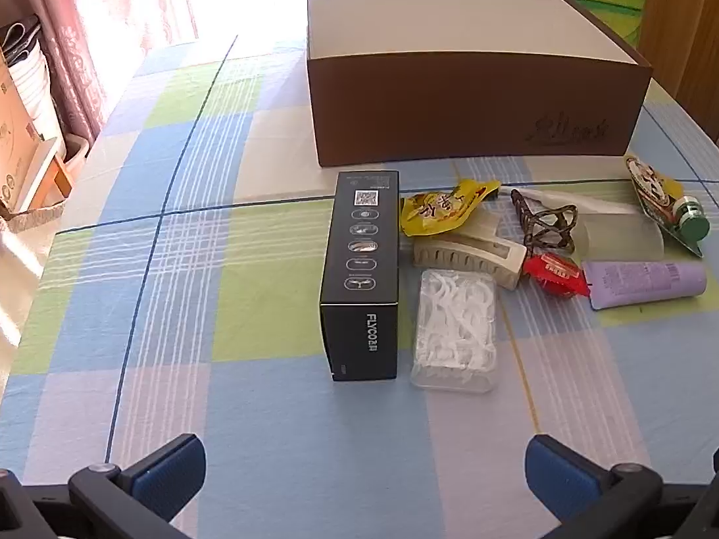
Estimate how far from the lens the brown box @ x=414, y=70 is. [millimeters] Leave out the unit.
383
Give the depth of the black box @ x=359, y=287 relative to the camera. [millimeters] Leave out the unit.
273
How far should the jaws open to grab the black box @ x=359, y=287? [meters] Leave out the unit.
0.042
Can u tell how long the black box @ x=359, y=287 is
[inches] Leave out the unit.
5.7
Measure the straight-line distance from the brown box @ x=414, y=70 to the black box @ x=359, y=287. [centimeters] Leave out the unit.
23.0
